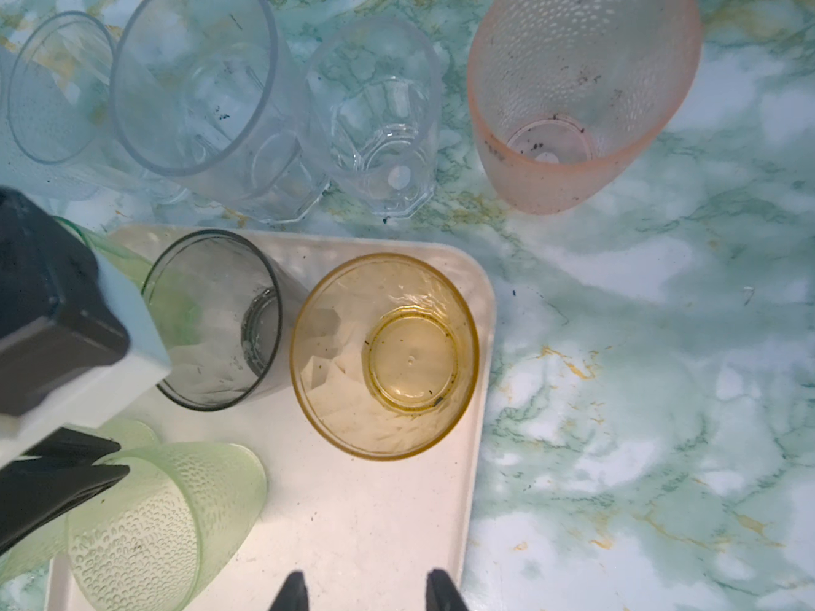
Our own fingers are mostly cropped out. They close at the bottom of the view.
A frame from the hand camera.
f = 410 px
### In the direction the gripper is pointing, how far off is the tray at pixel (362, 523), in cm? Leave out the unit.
10.8

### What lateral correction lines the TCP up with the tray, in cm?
0.1 to the right

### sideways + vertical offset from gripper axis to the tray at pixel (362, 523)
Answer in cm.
0.1 to the right, 9.7 down

